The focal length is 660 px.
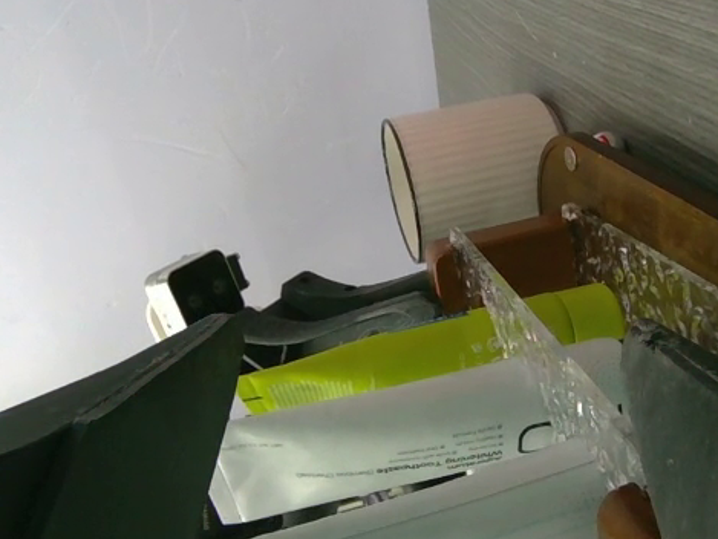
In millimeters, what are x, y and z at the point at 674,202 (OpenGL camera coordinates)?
(109, 23, -216)

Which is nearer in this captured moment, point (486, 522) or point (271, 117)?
point (486, 522)

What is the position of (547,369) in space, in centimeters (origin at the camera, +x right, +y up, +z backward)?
(5.5, -2.9, -18.8)

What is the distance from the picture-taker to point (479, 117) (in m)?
0.366

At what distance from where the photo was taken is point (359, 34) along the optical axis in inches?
27.63

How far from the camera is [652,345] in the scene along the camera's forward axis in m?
0.121

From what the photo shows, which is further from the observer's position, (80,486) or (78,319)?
(78,319)

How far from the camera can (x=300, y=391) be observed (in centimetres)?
25.3

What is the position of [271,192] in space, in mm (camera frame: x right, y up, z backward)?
(-98, 90, -783)

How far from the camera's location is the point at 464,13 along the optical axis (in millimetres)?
505

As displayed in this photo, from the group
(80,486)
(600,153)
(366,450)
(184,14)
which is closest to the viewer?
(80,486)

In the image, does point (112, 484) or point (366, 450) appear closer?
point (112, 484)

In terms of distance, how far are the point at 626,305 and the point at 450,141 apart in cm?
15.0

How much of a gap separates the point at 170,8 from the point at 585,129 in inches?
18.77

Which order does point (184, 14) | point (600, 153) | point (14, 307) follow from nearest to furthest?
point (600, 153) → point (184, 14) → point (14, 307)

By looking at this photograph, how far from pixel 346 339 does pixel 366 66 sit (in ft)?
1.568

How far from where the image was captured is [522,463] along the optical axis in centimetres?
16.5

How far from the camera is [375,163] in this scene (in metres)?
0.787

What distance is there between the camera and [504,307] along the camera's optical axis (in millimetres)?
220

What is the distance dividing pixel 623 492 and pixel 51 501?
4.35 inches

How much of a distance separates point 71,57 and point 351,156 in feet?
0.983

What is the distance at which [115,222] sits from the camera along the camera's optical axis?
77.0cm

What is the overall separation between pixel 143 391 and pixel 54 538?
0.026 metres
